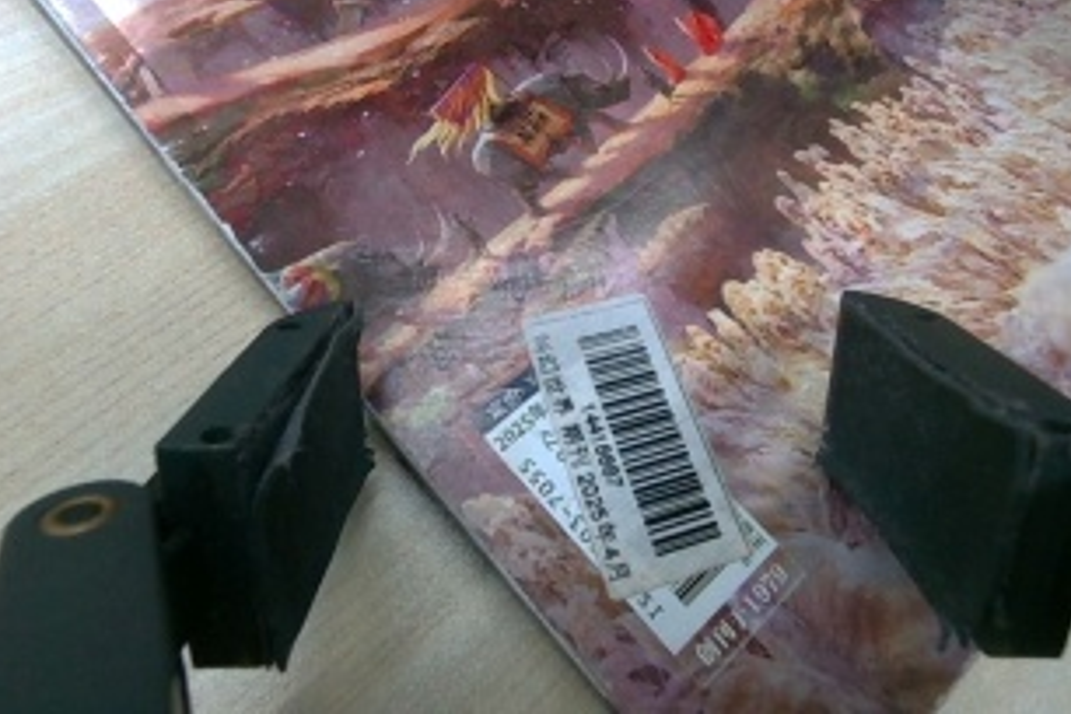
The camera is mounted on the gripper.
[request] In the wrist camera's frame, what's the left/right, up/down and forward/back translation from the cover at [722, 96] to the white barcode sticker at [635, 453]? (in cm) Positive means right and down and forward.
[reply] -2.1, 6.0, -3.3
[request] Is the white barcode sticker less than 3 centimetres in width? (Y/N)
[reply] Y
